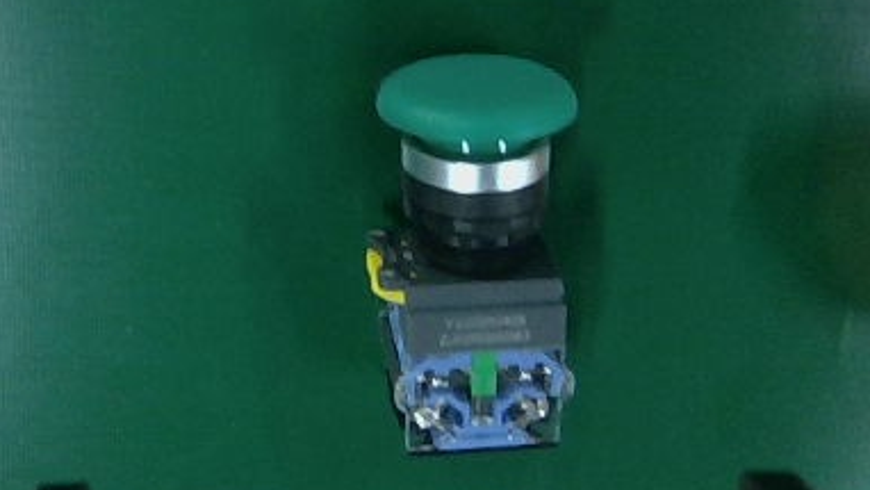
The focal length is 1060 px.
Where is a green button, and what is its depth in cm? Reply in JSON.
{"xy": [470, 105], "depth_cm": 20.6}
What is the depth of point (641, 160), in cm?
23.0
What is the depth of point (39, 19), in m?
0.213
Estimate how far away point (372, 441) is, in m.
0.247
